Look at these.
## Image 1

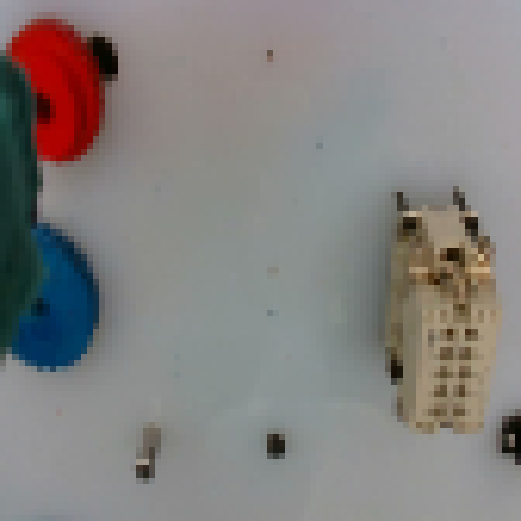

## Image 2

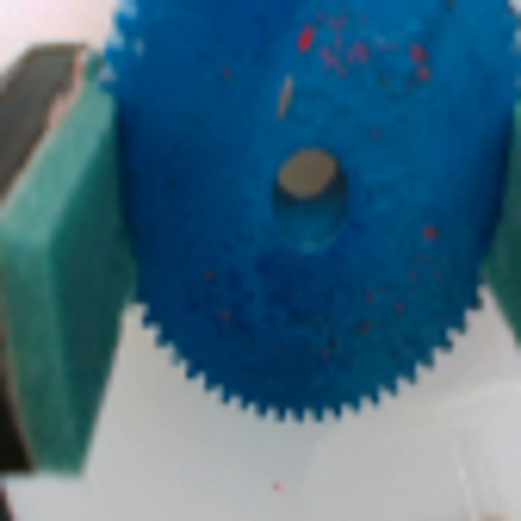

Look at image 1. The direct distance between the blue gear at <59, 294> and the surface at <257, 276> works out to 136mm.
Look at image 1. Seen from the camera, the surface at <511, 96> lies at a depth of 232mm.
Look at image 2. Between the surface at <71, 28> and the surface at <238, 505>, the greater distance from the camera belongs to the surface at <238, 505>.
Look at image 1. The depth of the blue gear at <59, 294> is 298mm.
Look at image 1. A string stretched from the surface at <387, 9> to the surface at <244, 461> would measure 313mm.
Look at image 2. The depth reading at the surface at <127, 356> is 192mm.
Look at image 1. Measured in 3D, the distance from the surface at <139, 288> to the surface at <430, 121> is 207mm.
